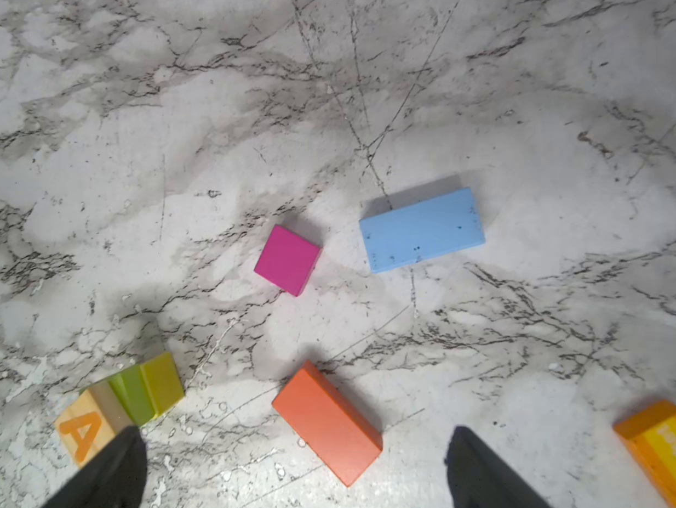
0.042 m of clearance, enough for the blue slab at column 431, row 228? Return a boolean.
true
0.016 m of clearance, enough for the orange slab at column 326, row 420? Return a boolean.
false
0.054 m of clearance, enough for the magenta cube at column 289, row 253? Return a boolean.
true
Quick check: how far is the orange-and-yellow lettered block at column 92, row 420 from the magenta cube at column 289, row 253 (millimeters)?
Straight line: 128 mm.
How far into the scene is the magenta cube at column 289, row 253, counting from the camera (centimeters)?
Roughly 21.1 cm from the viewpoint.
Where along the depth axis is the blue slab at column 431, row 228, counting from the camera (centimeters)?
That's 19.4 cm.
